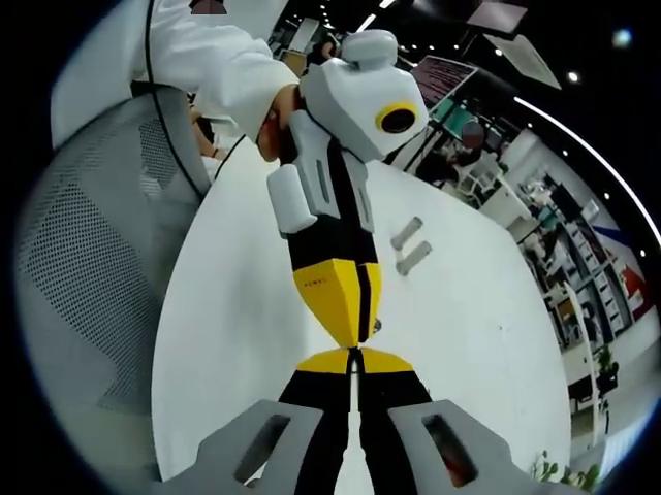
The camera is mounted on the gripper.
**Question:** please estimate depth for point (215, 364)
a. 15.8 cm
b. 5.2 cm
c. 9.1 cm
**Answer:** a.

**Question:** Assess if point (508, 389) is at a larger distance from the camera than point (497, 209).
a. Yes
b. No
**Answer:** b.

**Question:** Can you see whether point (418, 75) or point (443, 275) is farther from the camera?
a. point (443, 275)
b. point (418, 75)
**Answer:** b.

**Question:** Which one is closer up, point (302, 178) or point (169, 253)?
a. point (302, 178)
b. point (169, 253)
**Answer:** a.

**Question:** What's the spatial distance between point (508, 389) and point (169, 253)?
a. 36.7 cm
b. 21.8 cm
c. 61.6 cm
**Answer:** c.

